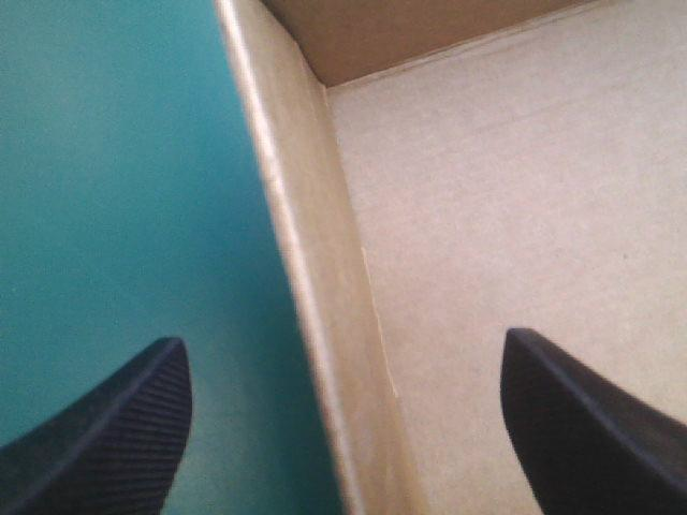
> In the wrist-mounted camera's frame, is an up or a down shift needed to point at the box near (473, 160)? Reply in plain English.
Up in the wrist-cam view.
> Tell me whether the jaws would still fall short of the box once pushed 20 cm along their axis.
no
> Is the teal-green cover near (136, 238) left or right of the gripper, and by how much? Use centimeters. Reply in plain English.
7.6 cm left, more or less.
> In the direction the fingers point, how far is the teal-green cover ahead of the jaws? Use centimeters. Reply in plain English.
Looks like 8.3 cm.
